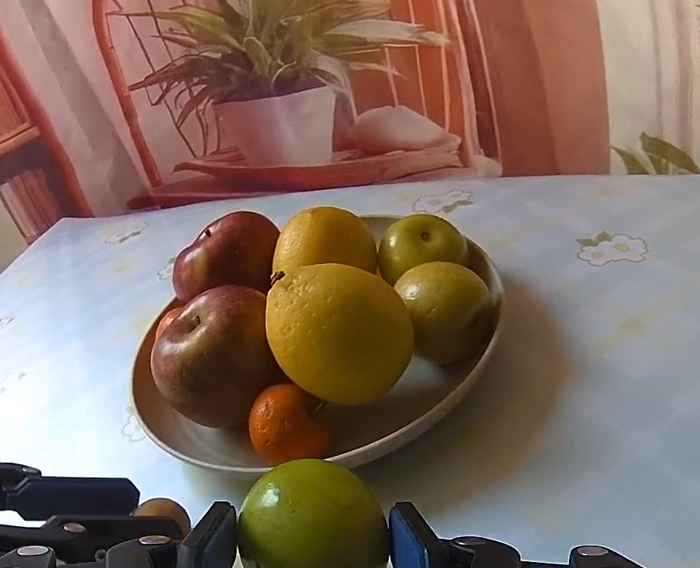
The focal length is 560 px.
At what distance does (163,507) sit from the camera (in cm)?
20.8

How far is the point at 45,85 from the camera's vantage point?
614 millimetres

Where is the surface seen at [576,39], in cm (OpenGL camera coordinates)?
(20.2, 22.7, -44.1)

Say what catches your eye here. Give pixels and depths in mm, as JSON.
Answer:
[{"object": "printed backdrop", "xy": [524, 14], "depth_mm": 441}, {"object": "green apple", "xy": [311, 539], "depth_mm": 119}]

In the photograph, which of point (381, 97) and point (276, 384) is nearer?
point (276, 384)

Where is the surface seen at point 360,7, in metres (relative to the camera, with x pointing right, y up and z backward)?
(0.013, 0.259, -0.473)

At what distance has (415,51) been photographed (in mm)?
487

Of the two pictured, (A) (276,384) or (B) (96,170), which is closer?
(A) (276,384)

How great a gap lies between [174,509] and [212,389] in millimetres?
54

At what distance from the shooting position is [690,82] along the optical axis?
1.380ft

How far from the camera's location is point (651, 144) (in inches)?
18.71

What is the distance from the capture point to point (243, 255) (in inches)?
11.83

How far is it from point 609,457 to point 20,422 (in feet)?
1.137

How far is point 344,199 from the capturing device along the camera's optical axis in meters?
0.457

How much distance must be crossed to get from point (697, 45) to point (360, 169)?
361mm

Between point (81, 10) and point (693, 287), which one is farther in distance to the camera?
point (81, 10)

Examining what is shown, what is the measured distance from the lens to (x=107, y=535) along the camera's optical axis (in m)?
0.164

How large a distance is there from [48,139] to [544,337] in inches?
26.78
